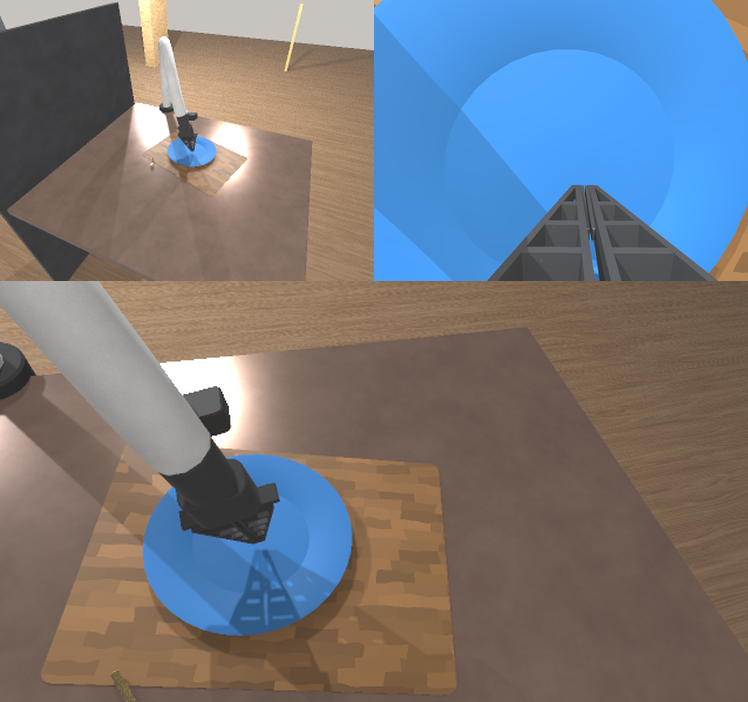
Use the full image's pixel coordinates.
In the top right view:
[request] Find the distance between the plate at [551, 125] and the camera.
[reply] 13.8 cm
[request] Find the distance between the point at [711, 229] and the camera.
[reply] 16.2 cm
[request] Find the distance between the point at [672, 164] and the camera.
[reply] 15.7 cm
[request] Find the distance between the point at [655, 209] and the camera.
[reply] 16.1 cm
